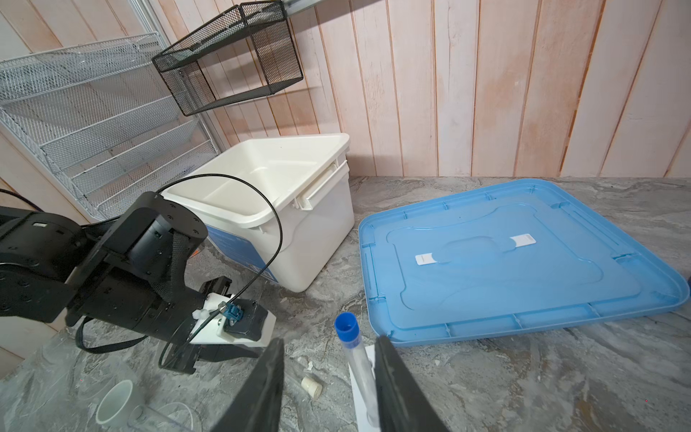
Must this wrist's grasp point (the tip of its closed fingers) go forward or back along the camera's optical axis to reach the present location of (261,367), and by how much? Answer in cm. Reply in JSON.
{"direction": "back", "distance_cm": 1.9}

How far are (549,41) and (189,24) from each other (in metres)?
0.79

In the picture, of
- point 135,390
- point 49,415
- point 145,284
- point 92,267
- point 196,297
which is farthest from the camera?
point 49,415

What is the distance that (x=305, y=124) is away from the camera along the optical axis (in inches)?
25.58

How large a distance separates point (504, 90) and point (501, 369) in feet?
1.32

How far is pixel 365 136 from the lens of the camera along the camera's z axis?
1.908 ft

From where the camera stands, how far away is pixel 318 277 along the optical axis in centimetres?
42.2

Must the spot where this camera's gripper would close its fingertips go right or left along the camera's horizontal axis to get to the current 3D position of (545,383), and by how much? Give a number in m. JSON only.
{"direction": "right", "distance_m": 0.213}

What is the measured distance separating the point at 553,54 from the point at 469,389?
1.477 feet

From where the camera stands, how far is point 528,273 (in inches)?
12.32

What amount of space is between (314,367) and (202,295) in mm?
164

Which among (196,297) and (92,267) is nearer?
(92,267)

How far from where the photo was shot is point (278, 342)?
0.09 metres

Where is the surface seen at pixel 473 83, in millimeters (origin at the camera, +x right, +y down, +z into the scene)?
(257, -212, 425)

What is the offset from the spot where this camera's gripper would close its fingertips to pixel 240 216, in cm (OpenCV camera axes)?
(-10.6, -4.4, 20.1)

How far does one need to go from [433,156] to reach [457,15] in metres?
0.23

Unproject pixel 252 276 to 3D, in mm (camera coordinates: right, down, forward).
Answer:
(-149, 119, 471)

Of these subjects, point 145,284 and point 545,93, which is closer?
point 145,284

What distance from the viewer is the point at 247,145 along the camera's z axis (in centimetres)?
58.7

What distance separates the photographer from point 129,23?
646 millimetres

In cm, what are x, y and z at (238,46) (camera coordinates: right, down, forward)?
(-23.1, -39.6, 61.7)

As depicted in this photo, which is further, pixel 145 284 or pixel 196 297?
pixel 196 297

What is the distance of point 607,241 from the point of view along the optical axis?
0.31 m

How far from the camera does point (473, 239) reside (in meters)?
0.38

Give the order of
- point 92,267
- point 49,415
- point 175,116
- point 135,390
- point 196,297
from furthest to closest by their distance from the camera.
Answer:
point 175,116, point 49,415, point 135,390, point 196,297, point 92,267

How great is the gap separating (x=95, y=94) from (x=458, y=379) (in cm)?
89.5

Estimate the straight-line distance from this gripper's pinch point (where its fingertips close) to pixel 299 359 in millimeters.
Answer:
267
